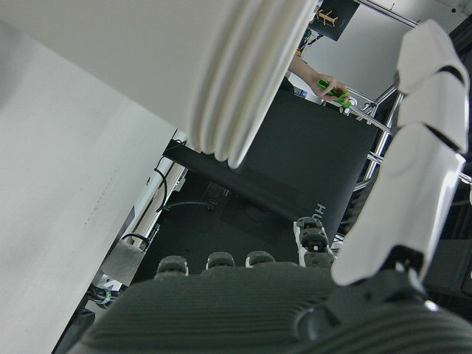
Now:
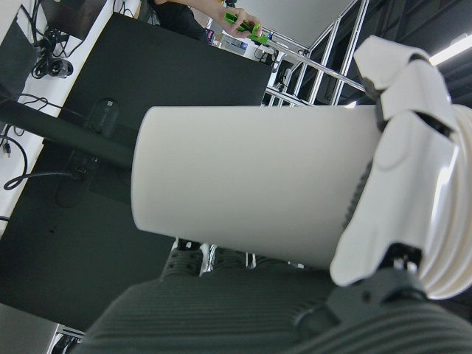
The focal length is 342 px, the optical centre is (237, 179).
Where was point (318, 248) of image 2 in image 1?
out of view
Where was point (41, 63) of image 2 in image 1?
hidden
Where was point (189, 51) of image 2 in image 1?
[307, 111]
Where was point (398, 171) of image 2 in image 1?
moved
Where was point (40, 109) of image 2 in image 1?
hidden
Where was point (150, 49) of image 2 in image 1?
[275, 107]
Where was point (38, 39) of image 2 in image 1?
hidden
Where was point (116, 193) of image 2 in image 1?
[241, 224]
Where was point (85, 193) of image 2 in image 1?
[216, 222]
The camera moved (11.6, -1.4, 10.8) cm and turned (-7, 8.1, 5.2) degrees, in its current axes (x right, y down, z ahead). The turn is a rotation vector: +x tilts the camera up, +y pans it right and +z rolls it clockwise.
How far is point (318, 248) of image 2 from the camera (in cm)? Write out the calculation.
Same point in image 1: out of view, so can't triangulate
Estimated depth ≈ 12.1 cm
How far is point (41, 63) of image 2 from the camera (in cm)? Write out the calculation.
Same point in image 1: hidden, so can't triangulate
Estimated depth ≈ 64.4 cm
